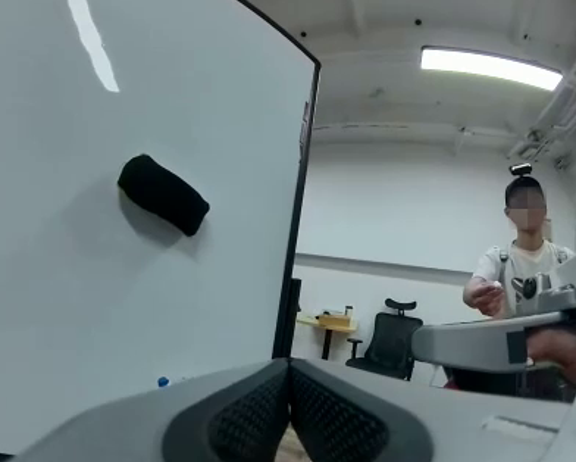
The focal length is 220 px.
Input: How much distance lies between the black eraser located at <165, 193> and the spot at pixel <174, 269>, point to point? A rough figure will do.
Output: 4 in
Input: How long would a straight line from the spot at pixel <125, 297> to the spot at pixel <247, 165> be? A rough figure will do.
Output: 11 in
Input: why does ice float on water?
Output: Water expands as it freezes, so ice is less dense than liquid water.
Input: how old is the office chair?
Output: I can't tell the chair's age from a photo.
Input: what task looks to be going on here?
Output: Probably wiping or erasing a whiteboard.
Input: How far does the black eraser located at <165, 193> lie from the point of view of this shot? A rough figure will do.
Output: 10 in
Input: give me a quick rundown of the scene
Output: A gripper with dark textured fingers is in front of a large white board that has a black object on it. To the right, a person in a white T-shirt with a device on their head stands by some grey equipment. Behind them are a black office chair, a small table with things on it, and a white wall under a bright ceiling light.
